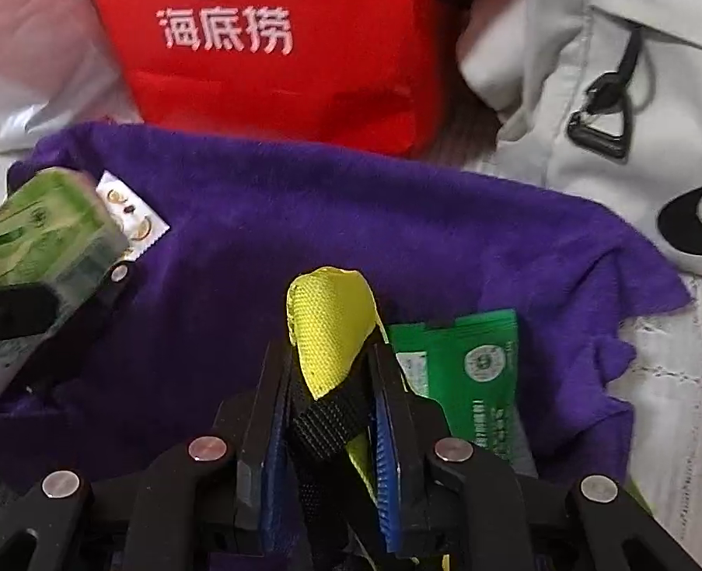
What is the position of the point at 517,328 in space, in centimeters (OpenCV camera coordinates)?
(7.0, 1.9, 19.3)

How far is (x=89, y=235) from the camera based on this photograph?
15.9 cm

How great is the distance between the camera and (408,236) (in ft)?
0.81

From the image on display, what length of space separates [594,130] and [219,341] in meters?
0.20

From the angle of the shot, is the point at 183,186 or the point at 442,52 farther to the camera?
the point at 183,186

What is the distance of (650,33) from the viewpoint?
0.16 meters

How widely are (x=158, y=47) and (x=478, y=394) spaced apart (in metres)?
0.28

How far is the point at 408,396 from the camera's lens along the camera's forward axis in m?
0.10

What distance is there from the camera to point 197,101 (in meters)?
0.29

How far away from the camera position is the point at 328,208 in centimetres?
26.1

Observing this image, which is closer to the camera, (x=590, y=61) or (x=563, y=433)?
(x=563, y=433)

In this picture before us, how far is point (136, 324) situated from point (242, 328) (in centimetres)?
5.7

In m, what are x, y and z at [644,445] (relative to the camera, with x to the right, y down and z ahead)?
(0.133, 0.075, 0.179)

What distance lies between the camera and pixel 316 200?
0.26 metres

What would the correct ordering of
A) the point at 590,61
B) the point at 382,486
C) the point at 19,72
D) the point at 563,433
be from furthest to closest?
the point at 19,72, the point at 590,61, the point at 563,433, the point at 382,486

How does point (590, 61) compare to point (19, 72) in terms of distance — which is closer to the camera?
point (590, 61)

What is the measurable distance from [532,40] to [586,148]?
60mm

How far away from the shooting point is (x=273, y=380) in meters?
0.10

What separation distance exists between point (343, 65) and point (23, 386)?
23.8 cm

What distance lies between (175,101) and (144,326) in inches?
6.62

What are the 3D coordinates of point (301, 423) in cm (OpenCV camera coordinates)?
(-1.0, 3.0, 10.0)

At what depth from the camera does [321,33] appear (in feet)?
0.72

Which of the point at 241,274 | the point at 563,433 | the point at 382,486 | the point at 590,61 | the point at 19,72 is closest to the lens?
the point at 382,486
